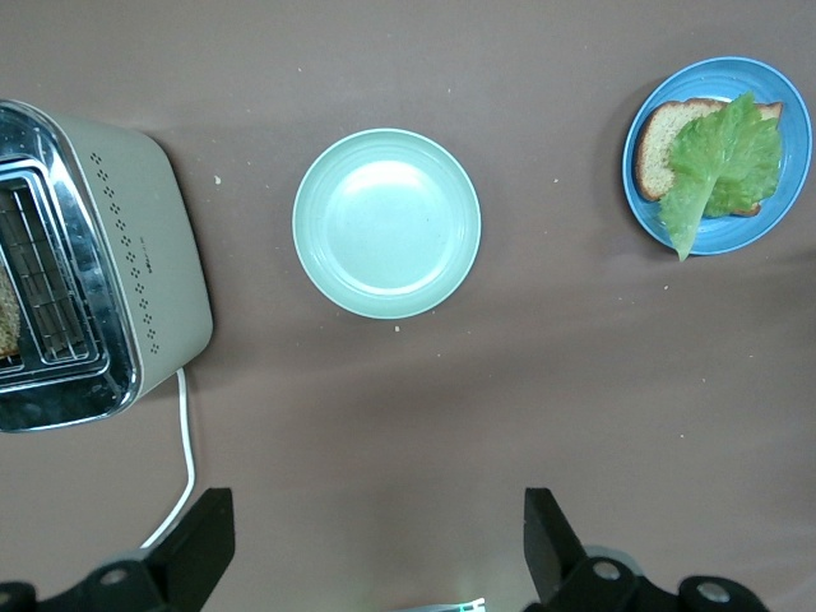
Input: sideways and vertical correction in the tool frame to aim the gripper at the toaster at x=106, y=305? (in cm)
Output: left: 22.4 centimeters, up: 4.8 centimeters
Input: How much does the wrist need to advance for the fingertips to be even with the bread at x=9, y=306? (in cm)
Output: 22.0 centimeters
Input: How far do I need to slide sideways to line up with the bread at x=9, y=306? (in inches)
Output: left: 11.9 inches
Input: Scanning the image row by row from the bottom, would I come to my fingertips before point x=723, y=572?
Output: no
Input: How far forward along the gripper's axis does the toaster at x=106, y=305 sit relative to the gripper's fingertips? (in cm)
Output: 21.5 centimeters
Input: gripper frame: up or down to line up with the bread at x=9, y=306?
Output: up
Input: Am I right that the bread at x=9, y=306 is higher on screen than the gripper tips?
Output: yes
